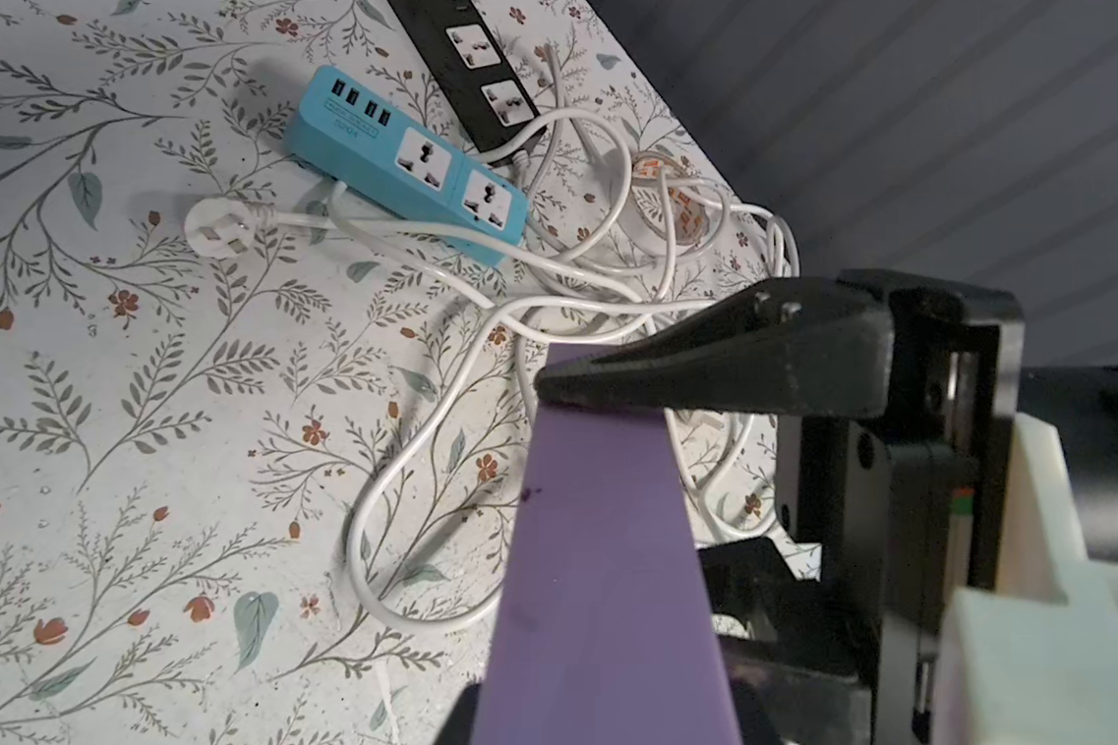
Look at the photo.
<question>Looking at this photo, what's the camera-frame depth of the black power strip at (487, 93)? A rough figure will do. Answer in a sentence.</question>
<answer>The camera is 50 cm from the black power strip at (487, 93).</answer>
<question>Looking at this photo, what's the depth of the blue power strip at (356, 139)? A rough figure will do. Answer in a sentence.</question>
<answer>The camera is 41 cm from the blue power strip at (356, 139).</answer>
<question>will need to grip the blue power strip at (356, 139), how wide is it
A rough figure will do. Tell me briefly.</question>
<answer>Probably around 6 cm.</answer>
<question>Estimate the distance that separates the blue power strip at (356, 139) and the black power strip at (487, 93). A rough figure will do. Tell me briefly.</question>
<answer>Just about 13 cm.</answer>
